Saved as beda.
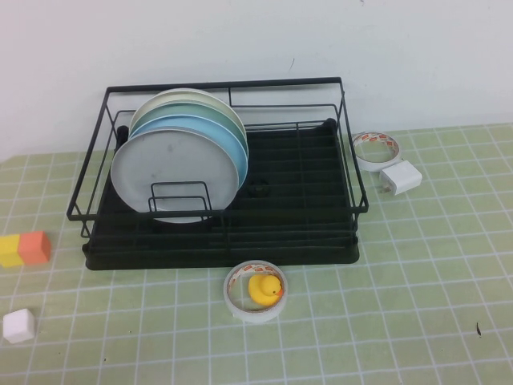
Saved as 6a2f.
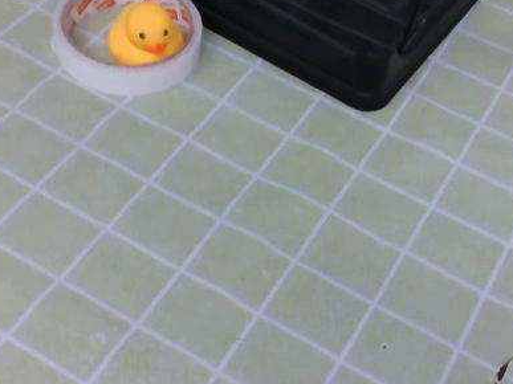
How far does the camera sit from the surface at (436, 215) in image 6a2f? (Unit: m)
0.475 m
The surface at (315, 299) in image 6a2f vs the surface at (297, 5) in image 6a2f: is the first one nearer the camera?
yes
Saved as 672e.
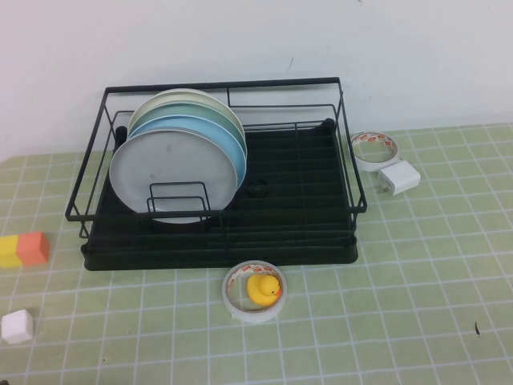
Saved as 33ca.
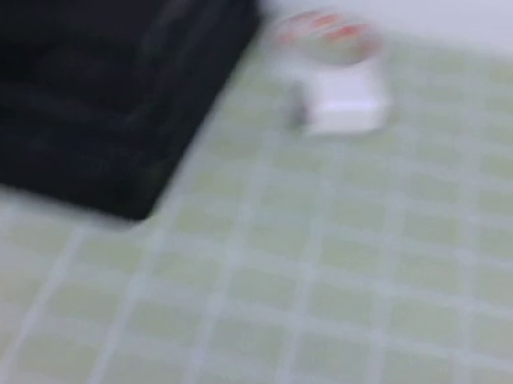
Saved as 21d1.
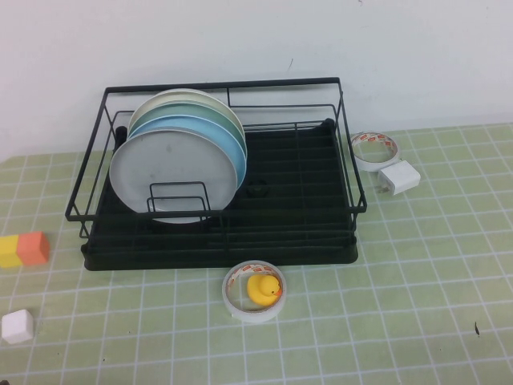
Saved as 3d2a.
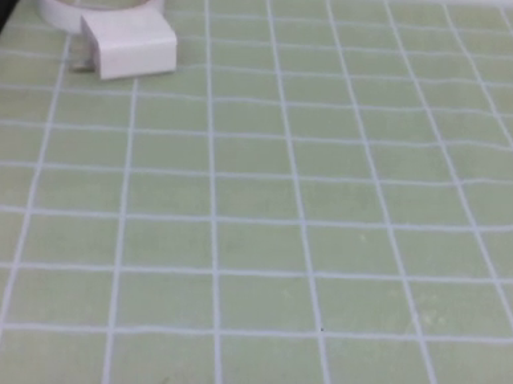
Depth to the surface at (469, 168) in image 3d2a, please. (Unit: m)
0.505 m
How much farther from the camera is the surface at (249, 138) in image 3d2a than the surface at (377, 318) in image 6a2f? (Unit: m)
0.078 m
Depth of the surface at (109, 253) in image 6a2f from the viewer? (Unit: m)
0.431 m
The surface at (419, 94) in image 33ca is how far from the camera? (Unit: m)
0.657 m
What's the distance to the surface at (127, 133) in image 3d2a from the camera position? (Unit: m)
0.492 m
